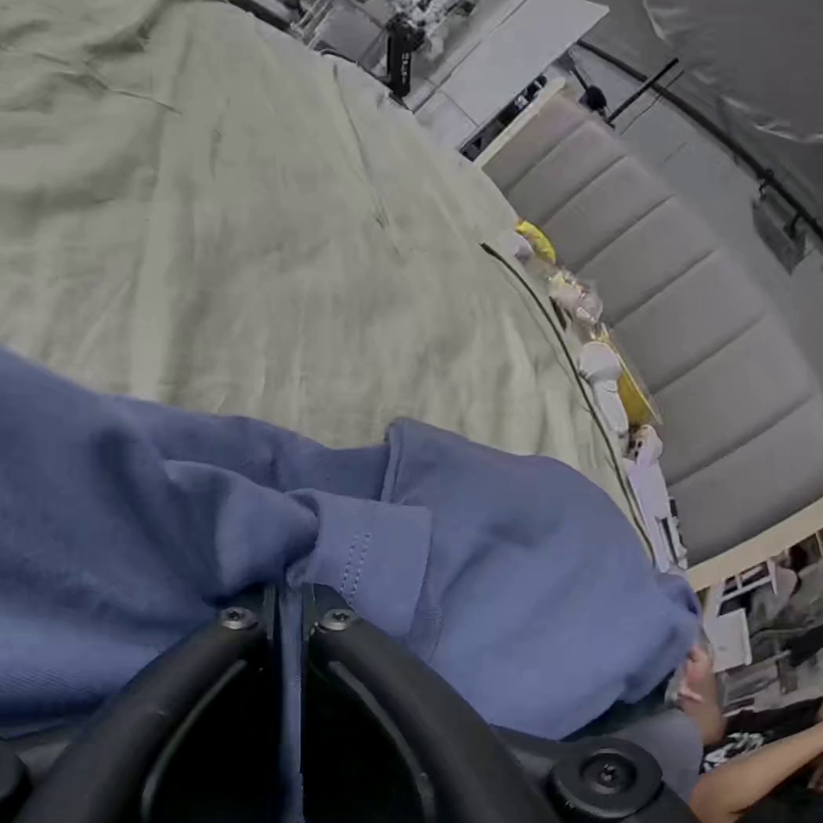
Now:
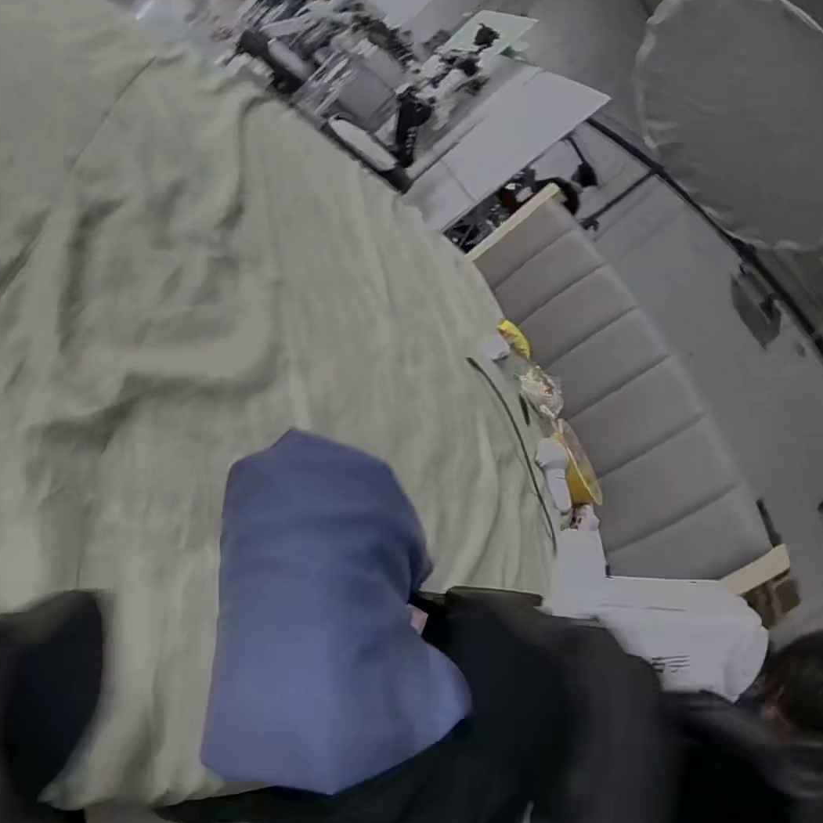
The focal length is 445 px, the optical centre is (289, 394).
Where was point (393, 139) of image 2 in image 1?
[386, 70]
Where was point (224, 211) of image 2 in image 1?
[100, 41]
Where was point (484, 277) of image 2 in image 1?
[493, 181]
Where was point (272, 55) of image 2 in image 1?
[253, 2]
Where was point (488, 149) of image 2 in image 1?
[487, 73]
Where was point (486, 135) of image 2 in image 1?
[484, 60]
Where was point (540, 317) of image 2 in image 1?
[562, 218]
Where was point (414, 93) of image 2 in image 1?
[403, 19]
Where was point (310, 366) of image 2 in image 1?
[202, 189]
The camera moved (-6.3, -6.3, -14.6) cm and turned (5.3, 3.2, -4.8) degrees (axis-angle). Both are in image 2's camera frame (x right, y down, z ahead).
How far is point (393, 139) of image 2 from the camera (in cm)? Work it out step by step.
Same point in image 1: (386, 70)
Lens distortion: too large to triangulate
Estimated depth ≈ 279.3 cm
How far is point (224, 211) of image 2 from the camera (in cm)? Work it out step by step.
Same point in image 1: (100, 41)
Lens distortion: too large to triangulate
Estimated depth ≈ 39.7 cm
